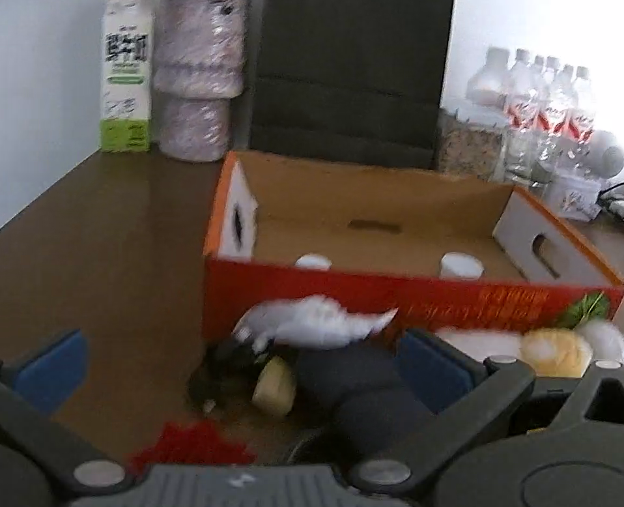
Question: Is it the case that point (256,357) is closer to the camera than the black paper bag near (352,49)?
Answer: yes

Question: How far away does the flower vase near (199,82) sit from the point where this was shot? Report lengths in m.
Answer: 0.610

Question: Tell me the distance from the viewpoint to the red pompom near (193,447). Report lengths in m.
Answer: 0.210

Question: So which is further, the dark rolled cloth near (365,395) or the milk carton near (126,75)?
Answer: milk carton

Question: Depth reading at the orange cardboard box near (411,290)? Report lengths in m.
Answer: 0.313

